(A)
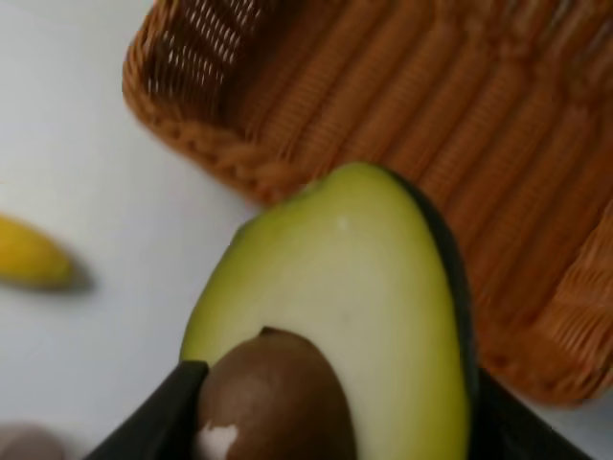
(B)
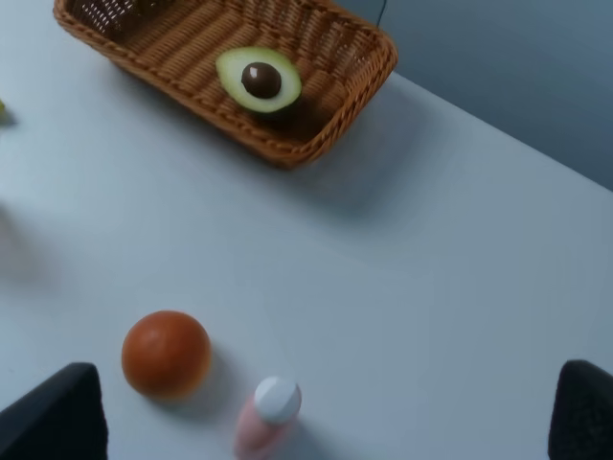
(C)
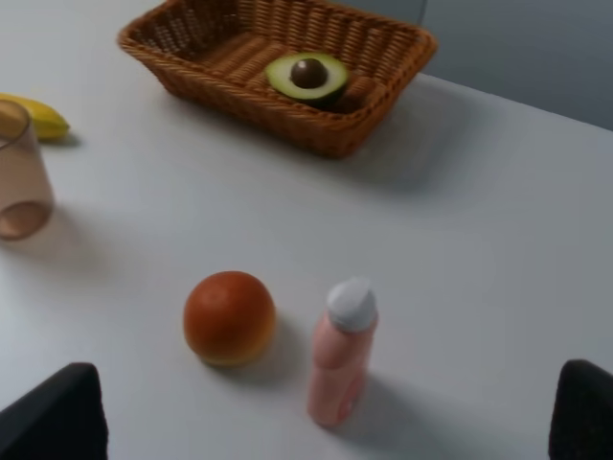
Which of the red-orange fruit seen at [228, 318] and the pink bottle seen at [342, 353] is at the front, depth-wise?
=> The pink bottle.
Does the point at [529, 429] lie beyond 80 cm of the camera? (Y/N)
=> N.
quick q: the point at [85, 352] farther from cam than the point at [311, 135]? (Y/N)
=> N.
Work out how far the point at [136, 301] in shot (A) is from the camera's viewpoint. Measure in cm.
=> 34.6 cm.
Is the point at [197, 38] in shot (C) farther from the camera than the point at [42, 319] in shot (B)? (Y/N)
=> Y.
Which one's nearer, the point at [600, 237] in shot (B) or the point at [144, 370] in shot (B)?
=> The point at [144, 370] in shot (B).
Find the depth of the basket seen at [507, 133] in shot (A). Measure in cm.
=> 34.9 cm.
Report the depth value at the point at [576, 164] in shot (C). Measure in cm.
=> 56.4 cm.
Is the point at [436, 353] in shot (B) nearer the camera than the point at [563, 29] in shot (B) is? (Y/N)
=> Y.
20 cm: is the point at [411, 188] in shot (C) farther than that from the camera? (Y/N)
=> Y.
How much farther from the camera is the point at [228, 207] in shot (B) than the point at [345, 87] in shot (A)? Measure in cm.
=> 17.3 cm.
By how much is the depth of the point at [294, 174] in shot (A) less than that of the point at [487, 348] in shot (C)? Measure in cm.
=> 11.6 cm.
